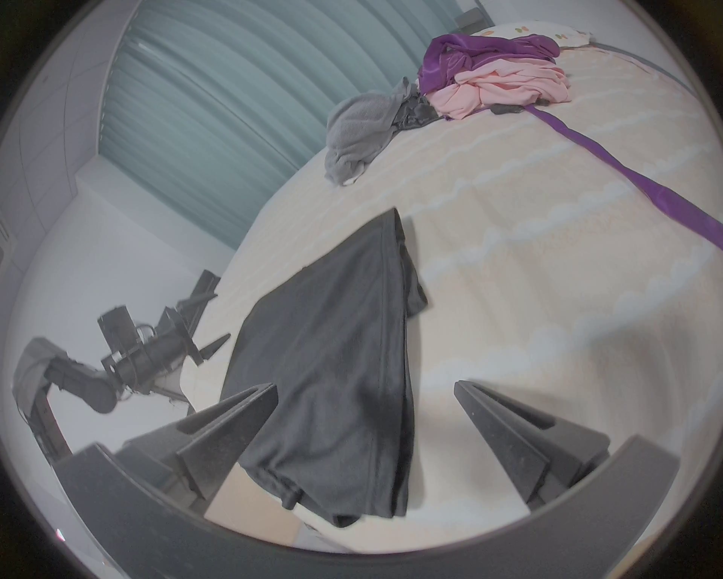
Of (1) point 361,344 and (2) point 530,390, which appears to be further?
(1) point 361,344

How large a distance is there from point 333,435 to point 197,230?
9.697ft

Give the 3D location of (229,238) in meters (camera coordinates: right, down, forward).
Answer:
(-1.690, -0.667, 2.185)

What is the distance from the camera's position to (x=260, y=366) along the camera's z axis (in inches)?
8.45

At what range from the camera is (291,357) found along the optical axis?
0.601 feet

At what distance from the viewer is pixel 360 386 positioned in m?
0.119

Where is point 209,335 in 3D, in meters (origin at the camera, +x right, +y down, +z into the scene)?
(-0.537, 0.160, 0.575)

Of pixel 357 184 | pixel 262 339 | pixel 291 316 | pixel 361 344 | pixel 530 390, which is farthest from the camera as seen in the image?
pixel 357 184

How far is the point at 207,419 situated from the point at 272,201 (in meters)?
1.398

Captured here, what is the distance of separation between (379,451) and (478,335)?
0.086m

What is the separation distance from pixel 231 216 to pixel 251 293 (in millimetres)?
2094

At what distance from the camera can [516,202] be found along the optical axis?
11.9cm

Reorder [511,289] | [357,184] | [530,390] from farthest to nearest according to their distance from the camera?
[357,184] > [511,289] > [530,390]

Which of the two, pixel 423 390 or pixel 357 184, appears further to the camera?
pixel 357 184

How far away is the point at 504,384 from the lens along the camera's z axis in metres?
0.080

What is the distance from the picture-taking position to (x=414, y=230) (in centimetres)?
17.6

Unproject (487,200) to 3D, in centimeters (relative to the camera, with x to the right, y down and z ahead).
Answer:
(10.6, -7.5, 13.8)

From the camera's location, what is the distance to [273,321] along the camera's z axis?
9.88 inches

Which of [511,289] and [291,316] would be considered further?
[291,316]

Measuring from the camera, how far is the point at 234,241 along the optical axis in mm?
2243

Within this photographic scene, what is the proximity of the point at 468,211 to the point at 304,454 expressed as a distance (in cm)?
23.2

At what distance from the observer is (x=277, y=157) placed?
1376mm

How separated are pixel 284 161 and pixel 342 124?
1.463m
